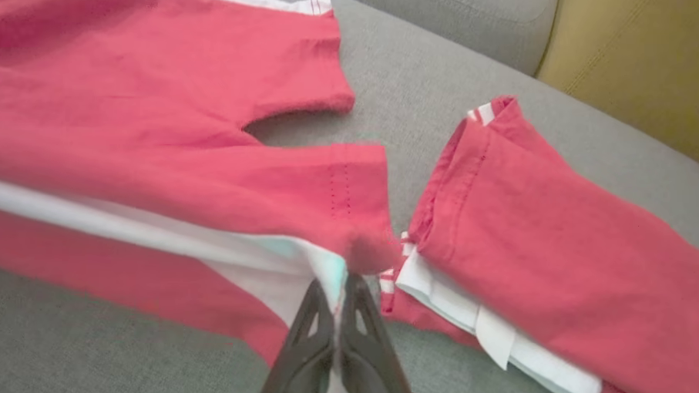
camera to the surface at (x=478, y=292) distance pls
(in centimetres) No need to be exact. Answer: 20 centimetres
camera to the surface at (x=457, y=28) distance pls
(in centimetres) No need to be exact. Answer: 53 centimetres
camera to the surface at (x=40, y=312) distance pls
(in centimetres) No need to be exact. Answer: 18 centimetres
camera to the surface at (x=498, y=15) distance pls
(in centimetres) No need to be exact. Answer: 53 centimetres
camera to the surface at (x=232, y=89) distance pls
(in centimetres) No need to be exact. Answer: 27 centimetres
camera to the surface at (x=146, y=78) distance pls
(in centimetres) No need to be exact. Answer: 25 centimetres
